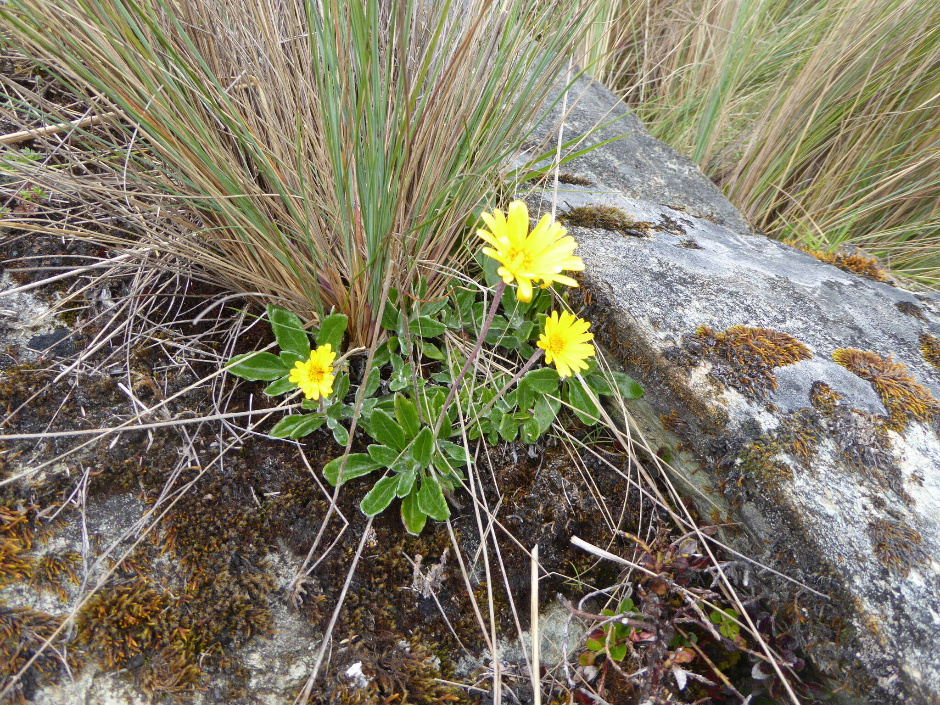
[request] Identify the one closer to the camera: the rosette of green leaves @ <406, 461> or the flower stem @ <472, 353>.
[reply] flower stem
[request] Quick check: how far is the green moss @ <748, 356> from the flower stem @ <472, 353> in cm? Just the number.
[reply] 21.4
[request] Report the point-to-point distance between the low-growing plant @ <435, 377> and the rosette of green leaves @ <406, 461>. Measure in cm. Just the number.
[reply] 6.9
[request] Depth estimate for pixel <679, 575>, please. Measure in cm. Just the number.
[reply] 41.2
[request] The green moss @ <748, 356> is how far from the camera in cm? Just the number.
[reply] 44.3
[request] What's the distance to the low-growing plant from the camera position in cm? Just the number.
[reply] 46.1
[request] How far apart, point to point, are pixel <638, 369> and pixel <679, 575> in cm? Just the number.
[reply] 13.7
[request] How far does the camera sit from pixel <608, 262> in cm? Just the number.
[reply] 49.6
